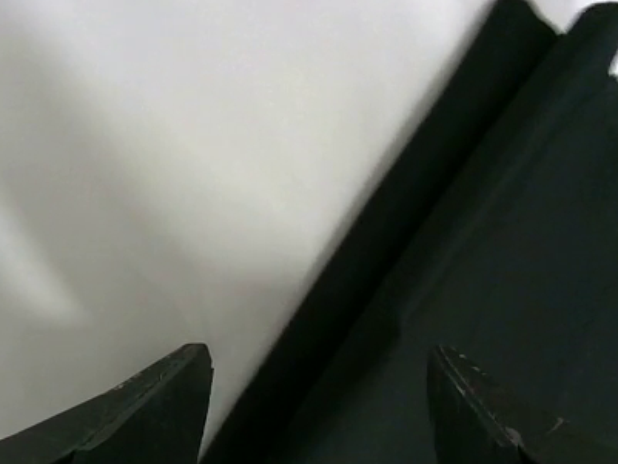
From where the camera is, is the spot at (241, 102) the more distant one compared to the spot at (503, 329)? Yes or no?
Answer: No
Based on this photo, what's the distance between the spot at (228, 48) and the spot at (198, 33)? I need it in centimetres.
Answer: 0.8
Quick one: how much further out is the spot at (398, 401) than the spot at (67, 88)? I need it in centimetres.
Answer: 4.0
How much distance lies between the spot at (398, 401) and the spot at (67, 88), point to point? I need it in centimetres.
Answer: 12.5
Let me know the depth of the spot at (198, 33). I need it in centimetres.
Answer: 15.8
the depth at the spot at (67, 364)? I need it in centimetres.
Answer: 14.4
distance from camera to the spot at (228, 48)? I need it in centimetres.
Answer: 16.2
